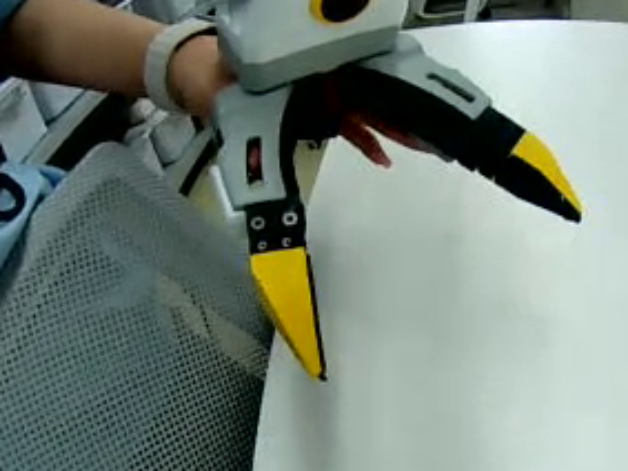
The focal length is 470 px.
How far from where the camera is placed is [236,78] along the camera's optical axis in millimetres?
220

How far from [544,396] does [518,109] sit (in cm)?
29.5

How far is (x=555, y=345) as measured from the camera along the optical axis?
8.48 inches

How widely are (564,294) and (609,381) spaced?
0.202 feet

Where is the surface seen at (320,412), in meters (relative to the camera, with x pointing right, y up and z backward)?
(0.001, -0.093, -0.237)

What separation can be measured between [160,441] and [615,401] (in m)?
0.251

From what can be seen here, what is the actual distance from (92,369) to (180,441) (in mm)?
68

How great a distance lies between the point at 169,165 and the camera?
6.379 feet

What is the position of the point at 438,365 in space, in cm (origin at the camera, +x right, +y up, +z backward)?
(6.5, -6.8, -23.2)

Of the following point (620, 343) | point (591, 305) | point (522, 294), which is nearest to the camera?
point (620, 343)

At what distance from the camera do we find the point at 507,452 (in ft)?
0.606

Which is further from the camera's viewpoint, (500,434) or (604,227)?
(604,227)

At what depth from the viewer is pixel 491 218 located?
0.987 ft

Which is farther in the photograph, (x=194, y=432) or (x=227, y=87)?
(x=194, y=432)

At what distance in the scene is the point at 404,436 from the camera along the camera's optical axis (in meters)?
0.210

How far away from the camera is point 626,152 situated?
0.316 metres

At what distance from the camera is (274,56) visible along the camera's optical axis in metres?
0.186

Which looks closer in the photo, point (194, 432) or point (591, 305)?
point (591, 305)

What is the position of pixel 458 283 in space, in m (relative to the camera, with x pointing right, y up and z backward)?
(0.086, -0.028, -0.269)

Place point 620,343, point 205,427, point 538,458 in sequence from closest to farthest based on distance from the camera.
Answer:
point 538,458 < point 620,343 < point 205,427

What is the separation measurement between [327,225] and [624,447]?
0.819ft

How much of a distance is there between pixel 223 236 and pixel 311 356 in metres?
0.148

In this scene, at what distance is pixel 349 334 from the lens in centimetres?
26.8
